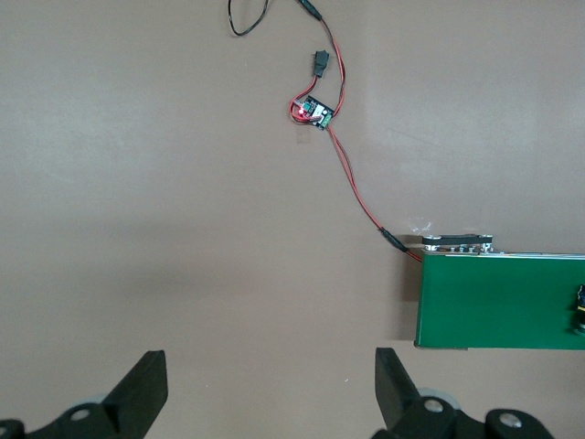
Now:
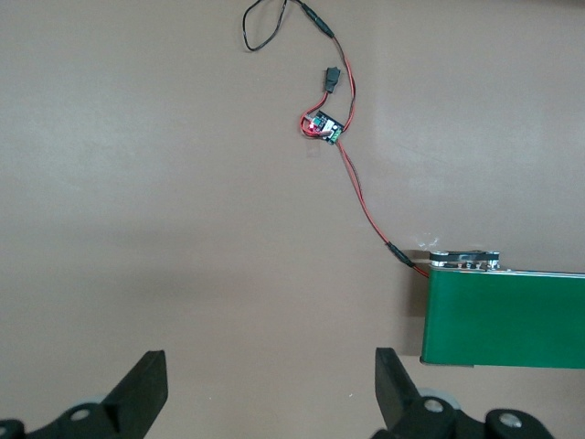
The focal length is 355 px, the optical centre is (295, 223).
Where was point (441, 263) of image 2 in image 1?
[434, 247]
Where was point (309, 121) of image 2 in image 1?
[298, 106]
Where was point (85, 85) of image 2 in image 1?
[71, 75]
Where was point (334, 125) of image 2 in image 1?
[323, 110]
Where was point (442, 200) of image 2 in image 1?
[435, 184]
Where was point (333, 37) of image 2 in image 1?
[321, 19]
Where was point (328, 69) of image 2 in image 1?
[317, 53]
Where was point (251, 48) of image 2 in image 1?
[238, 33]
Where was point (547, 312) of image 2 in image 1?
[540, 294]
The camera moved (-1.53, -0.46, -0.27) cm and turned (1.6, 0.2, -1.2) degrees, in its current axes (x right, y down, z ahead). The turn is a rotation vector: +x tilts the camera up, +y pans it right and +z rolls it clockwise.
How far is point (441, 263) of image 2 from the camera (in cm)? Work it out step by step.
Match in image 1: (434, 247)
Lens distortion: small
Without the rotation = (434, 247) rotated by (-1.6, -0.2, 1.2) degrees = (432, 260)
Parallax in x = 432 - 441 = -9 px, too small to triangulate
Estimated depth ≈ 53.9 cm
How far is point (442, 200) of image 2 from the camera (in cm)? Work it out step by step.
Match in image 1: (435, 184)
Lens distortion: small
Without the rotation = (435, 184) rotated by (-1.6, -0.2, 1.2) degrees = (434, 197)
Parallax in x = 434 - 442 = -8 px, too small to triangulate
Estimated depth ≈ 59.0 cm
